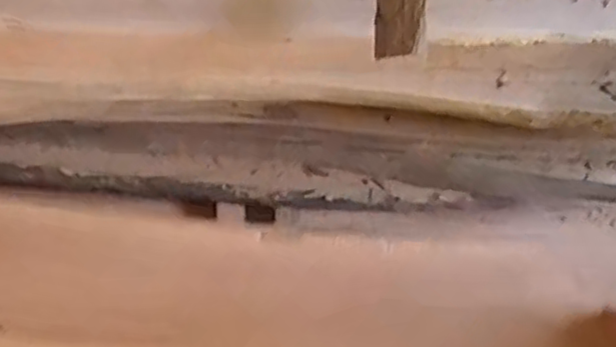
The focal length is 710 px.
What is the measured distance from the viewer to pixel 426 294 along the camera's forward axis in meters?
0.540

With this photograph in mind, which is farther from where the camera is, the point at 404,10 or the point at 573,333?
the point at 404,10

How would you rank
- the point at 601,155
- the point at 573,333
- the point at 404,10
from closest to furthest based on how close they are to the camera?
the point at 573,333
the point at 404,10
the point at 601,155

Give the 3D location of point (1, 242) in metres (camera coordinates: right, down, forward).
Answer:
(-0.264, 0.059, 0.621)

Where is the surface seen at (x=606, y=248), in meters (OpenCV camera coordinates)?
(0.234, 0.058, 0.562)

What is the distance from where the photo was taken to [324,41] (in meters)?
0.653

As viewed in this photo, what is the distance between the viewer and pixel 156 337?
56.1 centimetres

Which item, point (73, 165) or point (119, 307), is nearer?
point (119, 307)

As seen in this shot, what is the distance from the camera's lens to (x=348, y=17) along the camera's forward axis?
25.78 inches

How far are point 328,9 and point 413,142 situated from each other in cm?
18.7

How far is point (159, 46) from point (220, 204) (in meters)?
0.269

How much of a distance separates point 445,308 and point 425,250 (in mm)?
53

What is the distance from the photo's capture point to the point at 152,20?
64.1 centimetres

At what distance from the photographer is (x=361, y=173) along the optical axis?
2.705 ft

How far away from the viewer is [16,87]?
0.683 metres

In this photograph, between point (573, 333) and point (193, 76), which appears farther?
point (193, 76)

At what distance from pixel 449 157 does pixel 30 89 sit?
17.23 inches

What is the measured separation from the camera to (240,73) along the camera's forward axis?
66.6 centimetres

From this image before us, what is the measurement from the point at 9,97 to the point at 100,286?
0.754 feet

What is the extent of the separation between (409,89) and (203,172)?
296 millimetres

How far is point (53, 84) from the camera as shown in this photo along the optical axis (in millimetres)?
679

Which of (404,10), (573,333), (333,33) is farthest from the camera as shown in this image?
(333,33)

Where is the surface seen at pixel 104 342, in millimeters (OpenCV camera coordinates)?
(-157, 129, 560)
